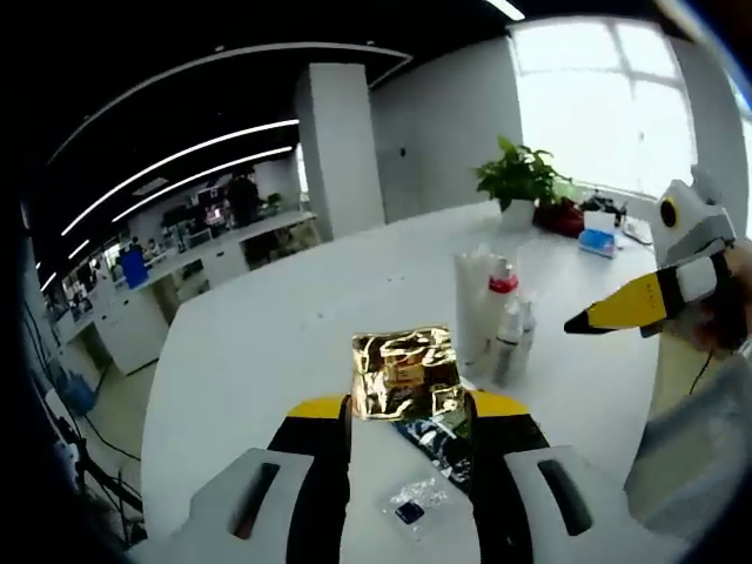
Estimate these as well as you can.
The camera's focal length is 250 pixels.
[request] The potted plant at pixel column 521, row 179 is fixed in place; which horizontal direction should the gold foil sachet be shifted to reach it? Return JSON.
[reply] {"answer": "right"}
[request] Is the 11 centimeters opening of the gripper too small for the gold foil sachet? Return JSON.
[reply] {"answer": false}
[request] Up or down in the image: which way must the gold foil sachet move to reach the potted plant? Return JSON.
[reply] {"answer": "up"}
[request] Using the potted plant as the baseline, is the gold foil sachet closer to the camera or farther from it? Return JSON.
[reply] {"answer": "closer"}
